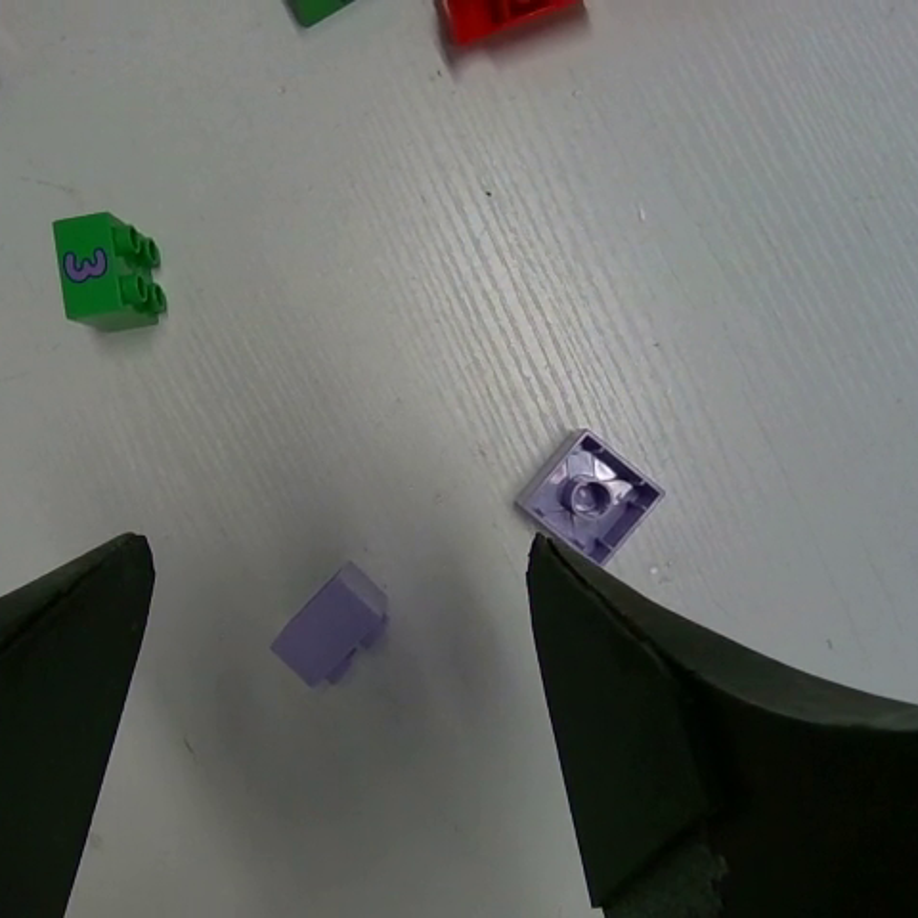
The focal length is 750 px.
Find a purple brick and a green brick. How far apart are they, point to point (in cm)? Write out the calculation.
Purple brick: at (588, 498), depth: about 23.4 cm
Green brick: at (108, 259), depth: about 23.5 cm
Difference in the image plane: about 16.8 cm
Depth difference = 23.5 - 23.4 = 0.1 cm
Straight-line distance = sqrt(difference in the image plane^2 + depth difference^2) = sqrt(16.8^2 + 0.1^2) = 16.8 cm
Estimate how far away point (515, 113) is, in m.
0.251
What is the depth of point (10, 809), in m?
0.093
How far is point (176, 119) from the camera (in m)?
0.263
